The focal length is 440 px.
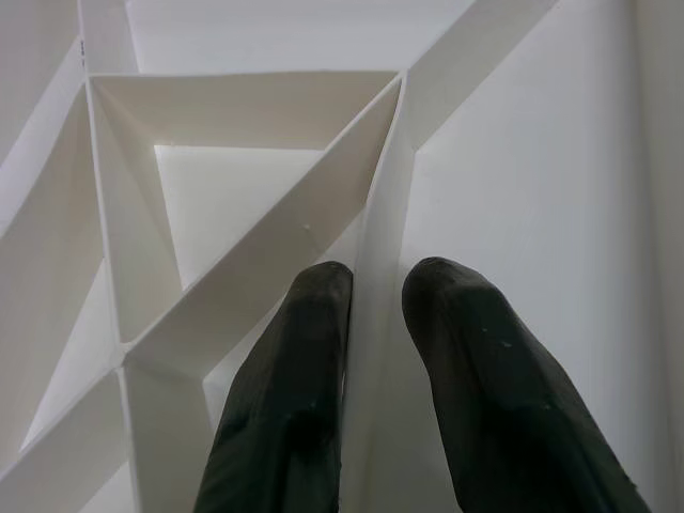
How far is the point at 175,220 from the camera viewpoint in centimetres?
14.0

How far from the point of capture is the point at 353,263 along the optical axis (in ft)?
0.385

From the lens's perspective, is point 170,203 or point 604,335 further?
point 170,203

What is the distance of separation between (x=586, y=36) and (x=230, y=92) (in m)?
0.106

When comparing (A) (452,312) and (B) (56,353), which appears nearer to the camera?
(A) (452,312)

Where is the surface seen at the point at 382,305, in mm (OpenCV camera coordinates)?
(8, 13, 105)

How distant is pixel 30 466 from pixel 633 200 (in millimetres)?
159

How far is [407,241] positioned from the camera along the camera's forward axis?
120mm

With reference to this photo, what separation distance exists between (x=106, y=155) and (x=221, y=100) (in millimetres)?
38

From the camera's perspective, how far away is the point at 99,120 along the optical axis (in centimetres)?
13.2

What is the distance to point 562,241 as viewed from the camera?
0.367ft

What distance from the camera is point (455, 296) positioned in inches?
2.89

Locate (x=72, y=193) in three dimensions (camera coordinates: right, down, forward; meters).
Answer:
(-0.085, -0.018, 0.133)

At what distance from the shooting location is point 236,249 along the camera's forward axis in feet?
0.327

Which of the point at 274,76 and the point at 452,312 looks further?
the point at 274,76

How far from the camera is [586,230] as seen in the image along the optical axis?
0.115 metres

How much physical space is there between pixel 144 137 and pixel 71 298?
0.059 meters
